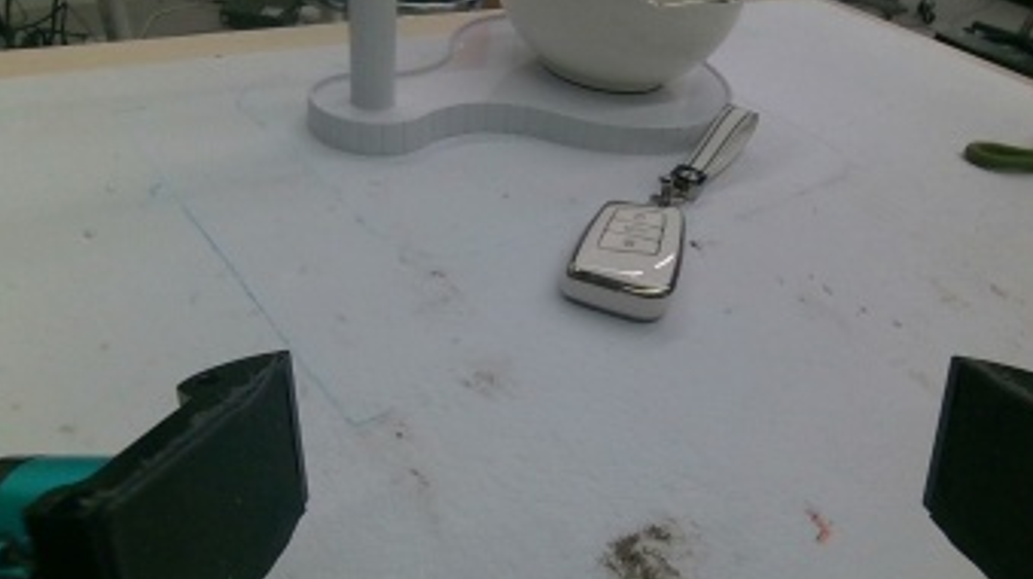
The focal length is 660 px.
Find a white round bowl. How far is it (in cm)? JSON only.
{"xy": [617, 31], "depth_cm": 31.5}
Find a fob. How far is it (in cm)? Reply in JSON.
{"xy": [623, 269], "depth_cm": 23.4}
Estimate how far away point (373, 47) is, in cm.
28.5
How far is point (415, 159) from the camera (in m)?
0.30
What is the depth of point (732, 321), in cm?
24.9
